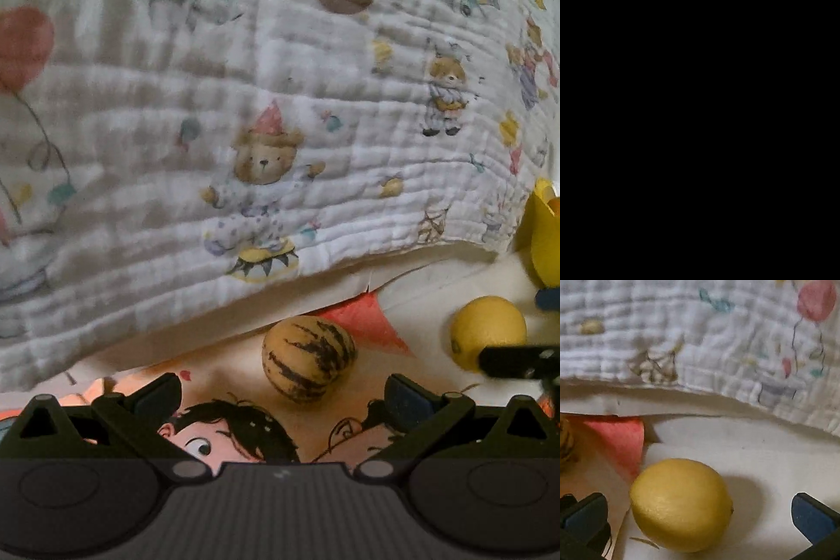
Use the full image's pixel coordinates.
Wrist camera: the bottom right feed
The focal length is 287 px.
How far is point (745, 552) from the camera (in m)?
0.17
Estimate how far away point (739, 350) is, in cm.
16.6
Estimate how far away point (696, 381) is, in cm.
18.4
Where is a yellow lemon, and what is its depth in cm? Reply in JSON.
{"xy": [682, 504], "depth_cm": 14.9}
